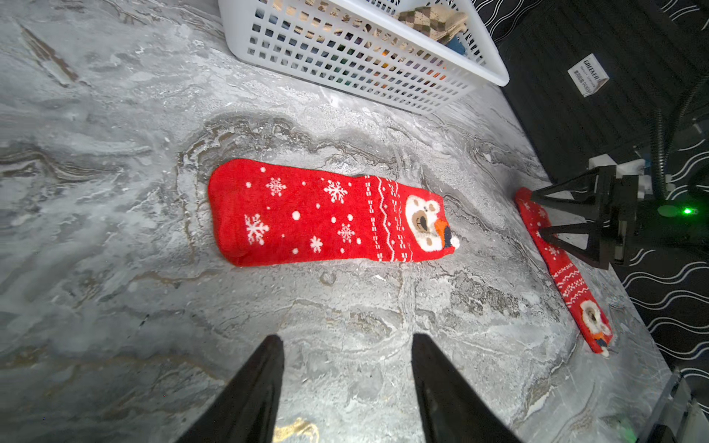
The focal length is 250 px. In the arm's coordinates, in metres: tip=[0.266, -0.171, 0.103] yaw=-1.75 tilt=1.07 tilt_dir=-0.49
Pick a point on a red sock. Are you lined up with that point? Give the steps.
Red sock: pixel (289, 214)
Going straight down, the gripper lands at: (282, 356)
Offset right in the picture ≈ -0.008 m, ignoring height (the point only appears right of the landing spot because of the viewpoint)
Offset up in the picture ≈ 0.097 m
Picture right, in the arm's axes = (cos(yaw), sin(yaw)) = (cos(-1.75), sin(-1.75)) = (-0.178, -0.984)
Picture up, in the arm's axes = (-sin(yaw), cos(yaw)) = (0.984, -0.178)
Move = offset right × picture right + offset up × picture up = -0.008 × (-0.178, -0.984) + 0.097 × (0.984, -0.178) = (0.097, -0.009) m
Goal = tip + move = (0.266, -0.171) + (0.097, -0.009) = (0.363, -0.180) m
Distance to move = √(0.097² + (-0.009)²) = 0.097 m
Lined up (within 0.02 m)? 0.097 ≥ 0.02, so no
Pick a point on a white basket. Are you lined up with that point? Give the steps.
White basket: pixel (338, 43)
Going straight down, the gripper lands at: (282, 356)
Offset right in the picture ≈ 0.001 m
Offset up in the picture ≈ 0.232 m
Picture right, in the arm's axes = (cos(yaw), sin(yaw)) = (cos(-1.75), sin(-1.75)) = (-0.178, -0.984)
Picture up, in the arm's axes = (-sin(yaw), cos(yaw)) = (0.984, -0.178)
Move = offset right × picture right + offset up × picture up = 0.001 × (-0.178, -0.984) + 0.232 × (0.984, -0.178) = (0.228, -0.042) m
Goal = tip + move = (0.266, -0.171) + (0.228, -0.042) = (0.494, -0.213) m
Distance to move = √(0.228² + (-0.042)²) = 0.232 m
Lined up (within 0.02 m)? 0.232 ≥ 0.02, so no
